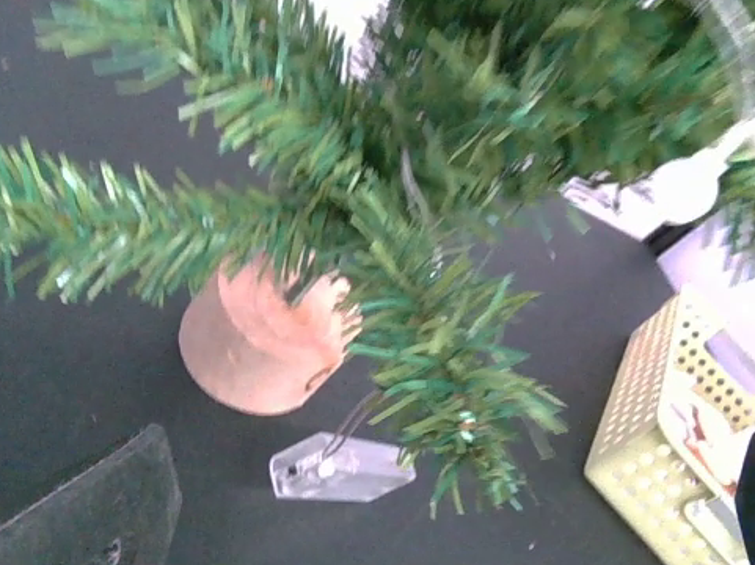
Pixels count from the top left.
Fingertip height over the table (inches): 8
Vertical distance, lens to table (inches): 10
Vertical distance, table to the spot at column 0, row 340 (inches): 0
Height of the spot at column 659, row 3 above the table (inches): 10
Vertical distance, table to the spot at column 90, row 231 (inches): 4
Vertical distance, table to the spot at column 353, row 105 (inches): 7
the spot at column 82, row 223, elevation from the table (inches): 4
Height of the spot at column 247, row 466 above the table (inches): 0
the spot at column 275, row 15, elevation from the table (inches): 7
